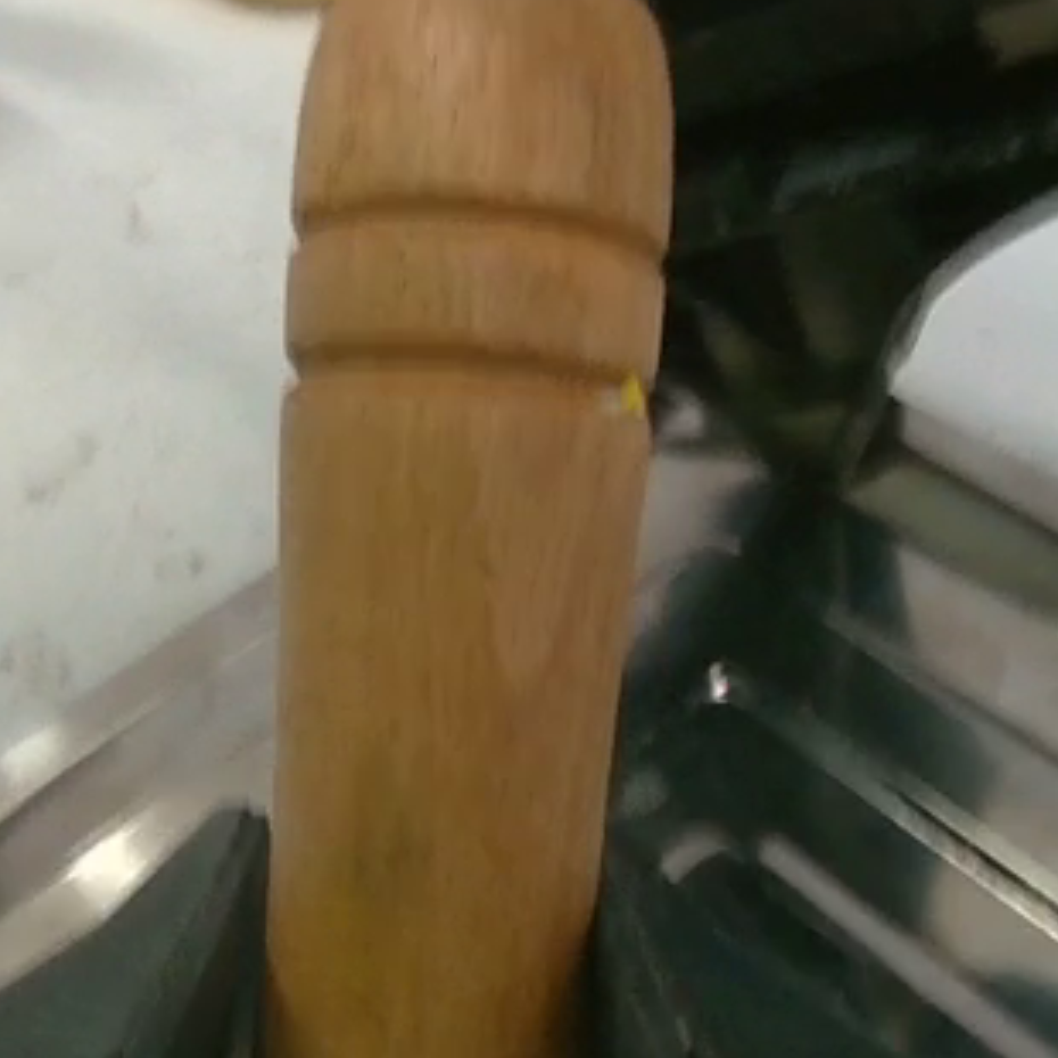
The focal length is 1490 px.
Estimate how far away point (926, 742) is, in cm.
23.8
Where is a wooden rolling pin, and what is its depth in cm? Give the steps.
Location: (482, 124)
Endpoints: (281, 705), (611, 727)
Size in the image = √((611 − 281)² + (727 − 705)²) = 331 px
Real size ≈ 2.5 cm
Distance = focal length × real size ÷ size in the image = 1490 × 2.5 ÷ 331 = 11.3 cm
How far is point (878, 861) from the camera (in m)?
0.225
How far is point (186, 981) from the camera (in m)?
0.098
